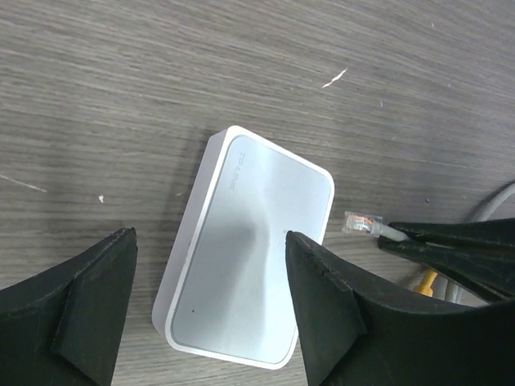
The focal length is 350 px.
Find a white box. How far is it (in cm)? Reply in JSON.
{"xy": [262, 191], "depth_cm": 16.8}
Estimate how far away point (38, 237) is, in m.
0.148
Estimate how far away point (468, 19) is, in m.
0.283
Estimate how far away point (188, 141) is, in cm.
17.8
